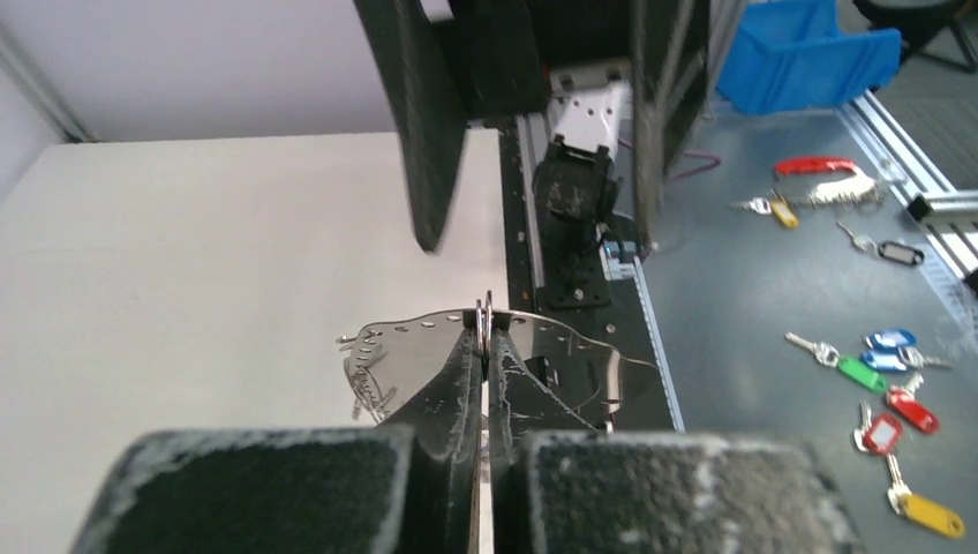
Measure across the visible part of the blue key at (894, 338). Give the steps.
True span ≈ 5.2 cm
Edge pixels: (865, 343), (913, 336)
Span in the image = √((913 - 865)² + (343 - 336)²) = 49 px
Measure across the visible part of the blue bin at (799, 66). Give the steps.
True span ≈ 24.9 cm
Edge pixels: (728, 57), (898, 57)
Span in the image = 898 - 728 = 170 px
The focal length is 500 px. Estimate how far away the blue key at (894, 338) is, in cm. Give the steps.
Depth = focal length · true span / span in the image = 500 · 5.2 / 49 = 53.1 cm
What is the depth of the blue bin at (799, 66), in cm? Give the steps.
Depth = focal length · true span / span in the image = 500 · 24.9 / 170 = 73.2 cm
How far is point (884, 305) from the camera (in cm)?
55.8
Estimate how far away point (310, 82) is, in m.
0.770
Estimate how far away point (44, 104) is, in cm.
75.5
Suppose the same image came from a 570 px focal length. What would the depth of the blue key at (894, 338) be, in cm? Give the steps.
Depth = focal length · true span / span in the image = 570 · 5.2 / 49 = 60.5 cm
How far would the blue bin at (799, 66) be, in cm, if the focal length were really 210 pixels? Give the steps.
Depth = focal length · true span / span in the image = 210 · 24.9 / 170 = 30.8 cm
